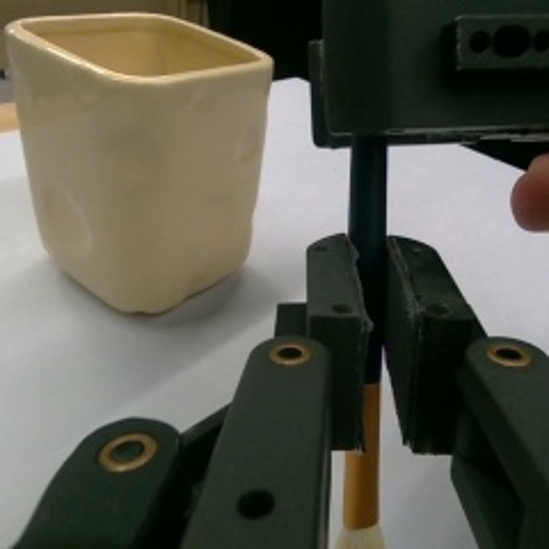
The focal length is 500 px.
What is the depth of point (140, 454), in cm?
5.9
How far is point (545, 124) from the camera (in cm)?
9.1
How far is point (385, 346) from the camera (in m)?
0.093
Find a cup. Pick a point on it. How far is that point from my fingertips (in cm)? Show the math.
Where the fingertips would meet: at (362, 283), depth ≈ 11.2 cm
Cup: at (140, 88), depth ≈ 16.3 cm
Forward = object depth - fingertip depth = 16.3 - 11.2 = 5.1 cm
Right of the fingertips ≈ -6.8 cm
Down from the fingertips ≈ -6.3 cm
Straight-line distance = √(forward² + right² + down²) = √(5.1² + (-6.8)² + (-6.3)²) = 10.6 cm
